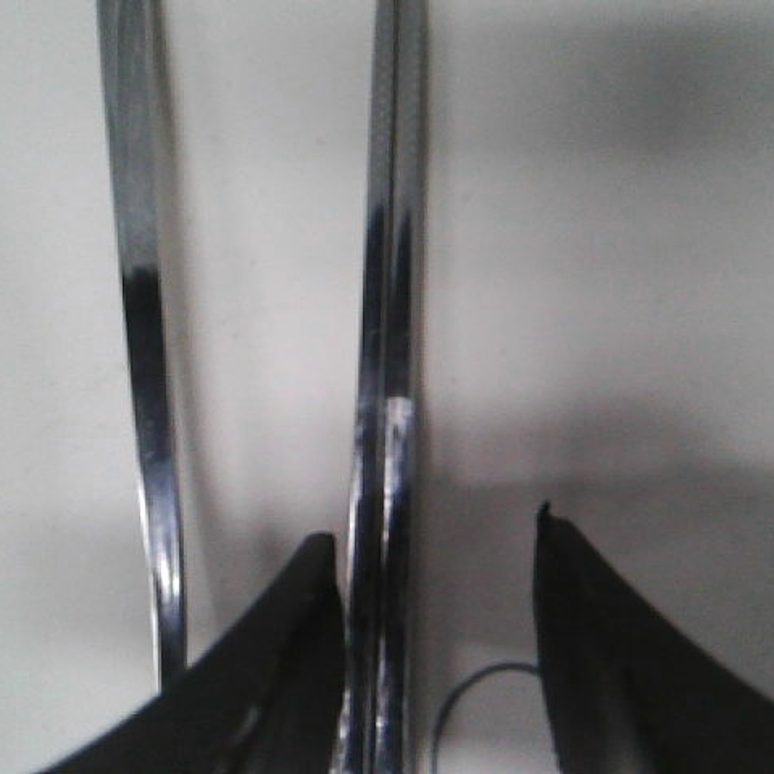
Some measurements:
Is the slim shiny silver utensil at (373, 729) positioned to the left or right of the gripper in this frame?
Left.
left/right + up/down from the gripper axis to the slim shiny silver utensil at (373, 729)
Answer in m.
Left 0.012 metres; down 0.035 metres.
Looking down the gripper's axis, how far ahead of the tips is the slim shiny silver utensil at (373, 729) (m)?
0.008 metres.
